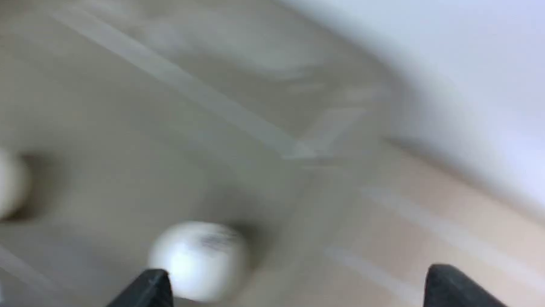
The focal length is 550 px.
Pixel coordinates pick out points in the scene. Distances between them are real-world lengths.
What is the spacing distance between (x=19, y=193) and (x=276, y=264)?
144 millimetres

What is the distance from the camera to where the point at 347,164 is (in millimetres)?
302

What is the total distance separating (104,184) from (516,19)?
0.222 metres

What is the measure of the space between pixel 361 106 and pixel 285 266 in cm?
9.7

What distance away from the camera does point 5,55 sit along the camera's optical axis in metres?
0.324

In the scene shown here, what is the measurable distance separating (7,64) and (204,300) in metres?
0.183

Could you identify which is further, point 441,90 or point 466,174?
point 466,174

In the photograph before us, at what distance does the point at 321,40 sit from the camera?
291 millimetres

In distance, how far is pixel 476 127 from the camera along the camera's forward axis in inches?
11.22

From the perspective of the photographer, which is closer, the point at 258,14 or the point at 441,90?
the point at 441,90

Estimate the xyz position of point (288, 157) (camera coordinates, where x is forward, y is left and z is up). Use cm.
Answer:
(30.4, -0.9, -0.2)

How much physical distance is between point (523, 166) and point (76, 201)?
0.803 feet

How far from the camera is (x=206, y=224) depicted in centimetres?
28.5

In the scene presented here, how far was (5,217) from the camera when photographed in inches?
11.86

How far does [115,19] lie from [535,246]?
0.267 metres

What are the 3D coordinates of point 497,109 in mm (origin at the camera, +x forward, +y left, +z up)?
(263, -108, 21)

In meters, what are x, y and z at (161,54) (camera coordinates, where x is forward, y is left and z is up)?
(0.318, 0.064, 0.057)

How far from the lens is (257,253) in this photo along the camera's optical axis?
0.296 meters

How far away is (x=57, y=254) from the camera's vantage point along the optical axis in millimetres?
300

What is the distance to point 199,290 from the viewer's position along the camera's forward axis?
26.2 cm
